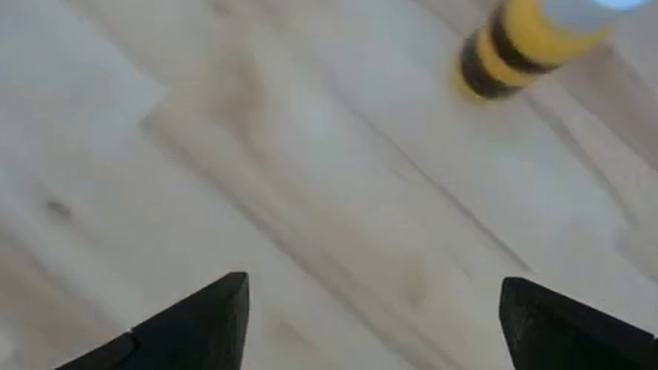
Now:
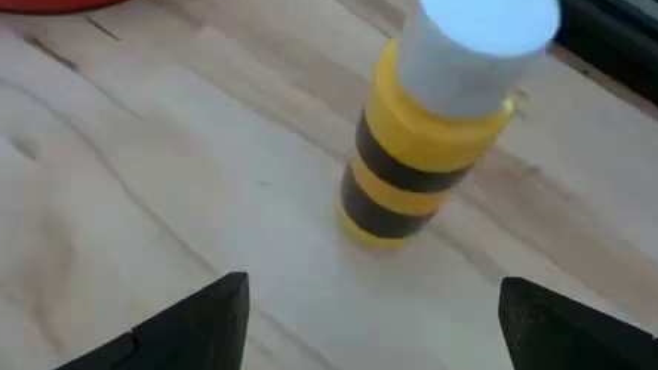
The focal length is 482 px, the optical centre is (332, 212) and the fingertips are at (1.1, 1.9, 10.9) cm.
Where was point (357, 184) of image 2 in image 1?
[478, 57]
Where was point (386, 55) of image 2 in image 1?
out of view
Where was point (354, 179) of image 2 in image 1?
[476, 54]
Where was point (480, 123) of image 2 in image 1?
[585, 37]
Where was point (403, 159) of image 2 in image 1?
[522, 50]
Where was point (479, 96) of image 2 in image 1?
[591, 25]
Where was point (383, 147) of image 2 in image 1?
[509, 38]
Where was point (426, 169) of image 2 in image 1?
[535, 59]
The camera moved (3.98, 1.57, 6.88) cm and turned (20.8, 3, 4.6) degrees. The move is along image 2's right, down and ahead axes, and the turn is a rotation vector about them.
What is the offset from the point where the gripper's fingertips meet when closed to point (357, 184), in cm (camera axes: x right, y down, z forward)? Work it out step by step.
Match in image 1: (478, 57)
Lens distortion: small
With the camera's turn undone = (478, 57) rotated by (-20.8, -3, -4.6) degrees = (439, 228)
Parallax in x = 439 - 357 = 82 px
Pixels from centre = 439 - 332 = 107 px
Depth = (focal length * move right - pixels from centre * move ahead) / parallax = (482 * 3.98 - 107 * 6.88) / 82 = (1918.36 - 736.16) / 82 = 1182.2 / 82 = 14.4 cm
Right of the camera = (x - centre x) * depth / focal length = (357 - 332) * 14.4 / 482 = 0.7 cm
Down from the camera = (y - centre y) * depth / focal length = (184 - 212) * 14.4 / 482 = -0.8 cm
Offset = (right, down, depth) - fingertips = (0.7, -0.8, 14.4) - (1.1, 1.9, 10.9) = (-0.4, -2.7, 3.5) cm
Would the fingertips close on that exact spot? no
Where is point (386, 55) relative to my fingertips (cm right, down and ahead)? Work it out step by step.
Match in image 1: out of view, so can't triangulate
Estimated depth ~ 11.2 cm
Right of the camera = (x - centre x) * depth / focal length = (386 - 332) * 11.2 / 482 = 1.3 cm
Down from the camera = (y - centre y) * depth / focal length = (55 - 212) * 11.2 / 482 = -3.6 cm
Offset = (right, down, depth) - fingertips = (1.3, -3.6, 11.2) - (1.1, 1.9, 10.9) = (0.2, -5.5, 0.3) cm
Would the fingertips close on that exact spot? no
